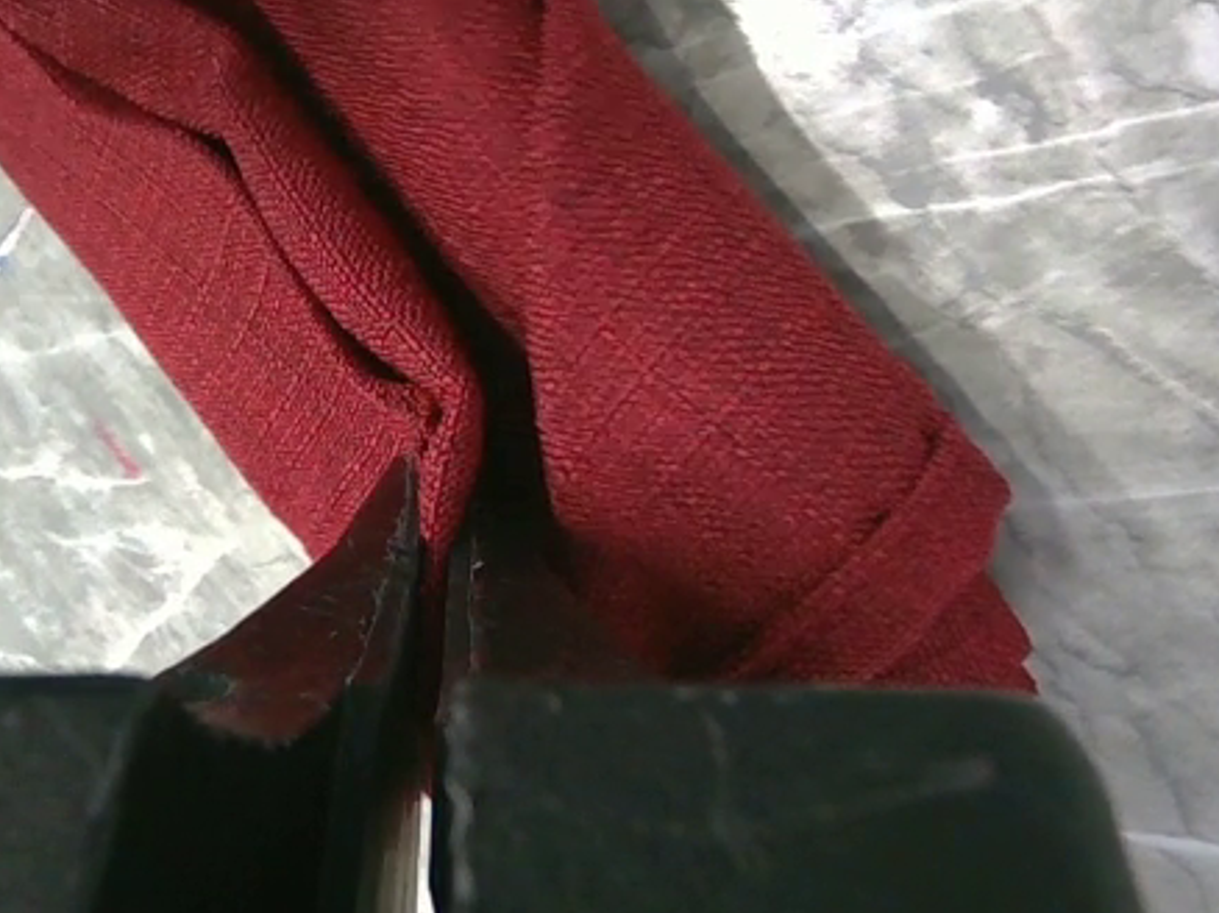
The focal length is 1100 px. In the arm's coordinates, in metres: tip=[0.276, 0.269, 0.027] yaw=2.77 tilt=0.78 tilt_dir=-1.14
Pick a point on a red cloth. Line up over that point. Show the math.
Red cloth: pixel (332, 118)
Going straight down, the gripper lands at: (505, 449)
Gap right in the image: about -0.013 m
Gap up in the image: about 0.048 m
Image right, in the arm's axes = (cos(yaw), sin(yaw)) = (cos(2.77), sin(2.77)) = (-0.932, 0.363)
Image up, in the arm's axes = (-sin(yaw), cos(yaw)) = (-0.363, -0.932)
Move = gap right * image right + gap up * image up = -0.013 * (-0.932, 0.363) + 0.048 * (-0.363, -0.932) = (-0.005, -0.049) m
New position = tip + move = (0.276, 0.269) + (-0.005, -0.049) = (0.271, 0.220) m
Length of the move = sqrt((-0.005)^2 + (-0.049)^2) = 0.049 m
Already lined up (within 0.02 m)? 0.049 >= 0.02, so no
